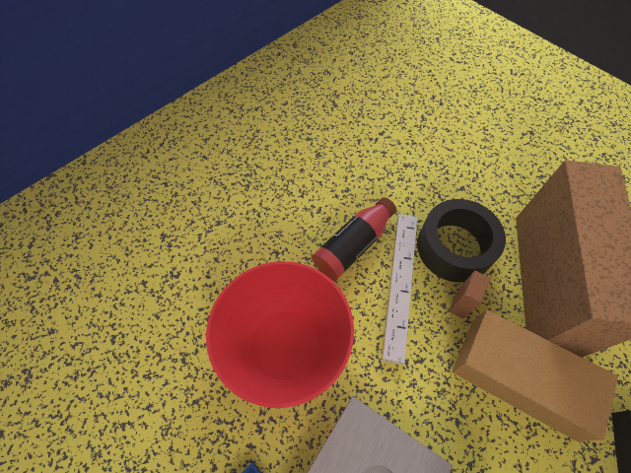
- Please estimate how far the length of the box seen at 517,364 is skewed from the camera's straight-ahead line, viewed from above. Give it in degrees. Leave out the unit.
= 60
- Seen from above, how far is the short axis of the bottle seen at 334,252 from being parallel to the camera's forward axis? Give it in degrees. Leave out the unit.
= 46
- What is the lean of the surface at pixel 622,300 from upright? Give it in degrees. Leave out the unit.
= 90
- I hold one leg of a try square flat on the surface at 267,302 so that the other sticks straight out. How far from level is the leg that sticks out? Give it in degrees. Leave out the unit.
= 35
